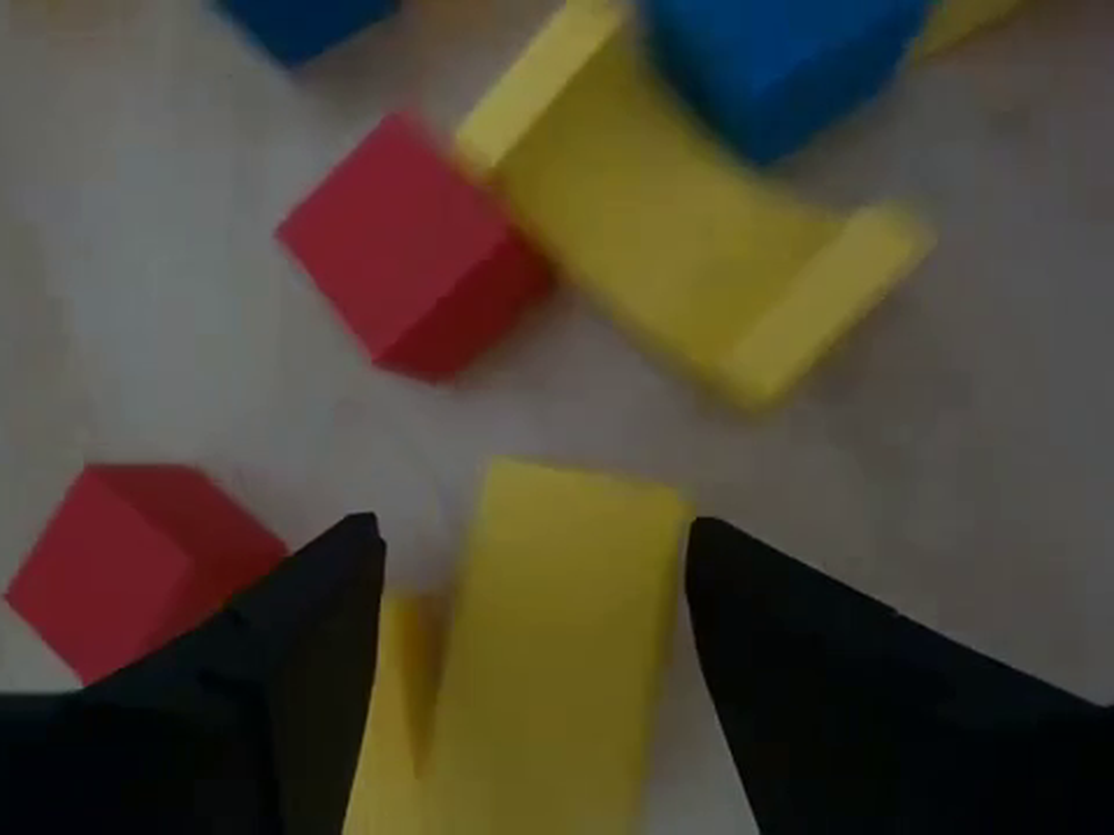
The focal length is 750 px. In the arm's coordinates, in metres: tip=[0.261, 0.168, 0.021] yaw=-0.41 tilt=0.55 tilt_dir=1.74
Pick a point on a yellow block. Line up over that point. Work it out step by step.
Yellow block: pixel (548, 627)
Spot straight below the gripper: (534, 546)
Offset right in the picture ≈ 0.003 m
Offset up in the picture ≈ -0.010 m
Picture right, in the arm's axes = (cos(yaw), sin(yaw)) = (cos(-0.41), sin(-0.41)) = (0.917, -0.399)
Picture up, in the arm's axes = (-sin(yaw), cos(yaw)) = (0.399, 0.917)
Move = offset right × picture right + offset up × picture up = 0.003 × (0.917, -0.399) + (-0.010) × (0.399, 0.917) = (-0.001, -0.010) m
Goal = tip + move = (0.261, 0.168) + (-0.001, -0.010) = (0.260, 0.158) m
Length of the move = √((-0.001)² + (-0.010)²) = 0.010 m
Lined up to begin with (within 0.02 m)? 0.010 < 0.02, so yes
